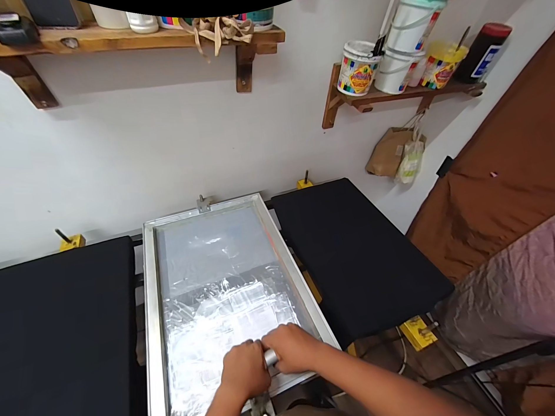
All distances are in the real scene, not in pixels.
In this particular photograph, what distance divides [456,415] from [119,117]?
1.143 metres

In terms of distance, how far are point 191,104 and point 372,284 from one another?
1044 mm

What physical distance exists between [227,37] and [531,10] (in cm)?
101.5

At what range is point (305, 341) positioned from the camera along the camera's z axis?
0.496 meters

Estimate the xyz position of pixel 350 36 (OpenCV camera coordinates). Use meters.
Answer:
(0.249, -0.583, 0.793)

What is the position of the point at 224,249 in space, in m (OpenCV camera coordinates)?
(-0.192, 0.149, 0.844)

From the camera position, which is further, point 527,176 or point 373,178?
point 373,178

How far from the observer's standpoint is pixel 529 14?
0.766 m

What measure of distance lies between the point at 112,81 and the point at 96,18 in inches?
12.12

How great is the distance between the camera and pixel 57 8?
19.10 inches

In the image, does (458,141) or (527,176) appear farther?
(458,141)

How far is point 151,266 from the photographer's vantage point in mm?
754

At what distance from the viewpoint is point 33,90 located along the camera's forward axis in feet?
2.001

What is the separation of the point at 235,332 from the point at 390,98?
35.79 inches

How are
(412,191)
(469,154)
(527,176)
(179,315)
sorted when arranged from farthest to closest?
(412,191) → (469,154) → (527,176) → (179,315)

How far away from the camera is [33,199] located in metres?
0.888

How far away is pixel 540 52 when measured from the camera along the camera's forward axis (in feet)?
2.589

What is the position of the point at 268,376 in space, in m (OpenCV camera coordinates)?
(-0.019, 0.348, 0.482)

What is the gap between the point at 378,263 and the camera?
38.41 inches

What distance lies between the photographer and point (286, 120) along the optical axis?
1.034 meters

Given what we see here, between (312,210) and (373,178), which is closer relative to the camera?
(312,210)

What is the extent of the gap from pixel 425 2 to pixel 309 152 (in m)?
0.619

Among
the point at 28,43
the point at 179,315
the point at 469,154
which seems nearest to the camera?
the point at 28,43
